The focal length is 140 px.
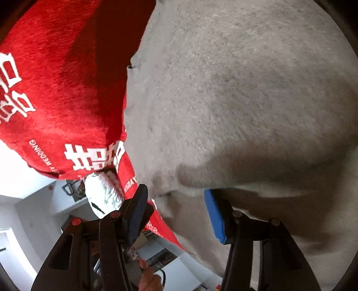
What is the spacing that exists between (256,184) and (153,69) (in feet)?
0.50

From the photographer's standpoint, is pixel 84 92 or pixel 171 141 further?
pixel 84 92

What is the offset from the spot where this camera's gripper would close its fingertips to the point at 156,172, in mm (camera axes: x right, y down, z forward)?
(-31, -8, 65)

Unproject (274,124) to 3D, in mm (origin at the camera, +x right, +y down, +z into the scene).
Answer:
(50, -15, 57)

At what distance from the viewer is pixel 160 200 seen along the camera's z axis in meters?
0.22

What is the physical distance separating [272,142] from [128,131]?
25.8 centimetres

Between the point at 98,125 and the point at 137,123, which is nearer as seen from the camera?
the point at 137,123

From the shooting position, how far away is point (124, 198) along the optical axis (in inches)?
29.88

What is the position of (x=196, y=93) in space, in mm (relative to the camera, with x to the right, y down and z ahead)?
(14, -43, 95)

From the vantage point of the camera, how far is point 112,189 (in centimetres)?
72.9

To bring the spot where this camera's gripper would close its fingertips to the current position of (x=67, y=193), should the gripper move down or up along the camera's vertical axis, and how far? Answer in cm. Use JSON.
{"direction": "down", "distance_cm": 46.8}

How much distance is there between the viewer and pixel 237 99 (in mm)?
70

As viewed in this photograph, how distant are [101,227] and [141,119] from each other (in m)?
0.16

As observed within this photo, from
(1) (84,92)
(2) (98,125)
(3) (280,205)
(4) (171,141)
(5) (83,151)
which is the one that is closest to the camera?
(3) (280,205)

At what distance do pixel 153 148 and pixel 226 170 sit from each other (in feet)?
0.37

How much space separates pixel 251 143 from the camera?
0.235ft

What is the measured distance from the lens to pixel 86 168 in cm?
65.4

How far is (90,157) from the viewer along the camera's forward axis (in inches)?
21.02

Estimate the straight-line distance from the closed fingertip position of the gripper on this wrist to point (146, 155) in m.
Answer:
0.10

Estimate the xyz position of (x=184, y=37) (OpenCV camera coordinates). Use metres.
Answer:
(0.006, -0.093, 0.083)

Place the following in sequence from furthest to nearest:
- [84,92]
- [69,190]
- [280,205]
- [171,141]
[69,190] > [84,92] > [171,141] > [280,205]

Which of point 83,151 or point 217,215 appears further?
point 83,151

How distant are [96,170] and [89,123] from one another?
53.5 centimetres

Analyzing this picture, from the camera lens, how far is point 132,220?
8.2 centimetres

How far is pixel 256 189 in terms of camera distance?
77mm

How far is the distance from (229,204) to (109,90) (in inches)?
10.75

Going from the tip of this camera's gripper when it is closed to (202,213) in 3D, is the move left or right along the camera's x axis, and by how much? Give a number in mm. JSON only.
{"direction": "right", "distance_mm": 27}
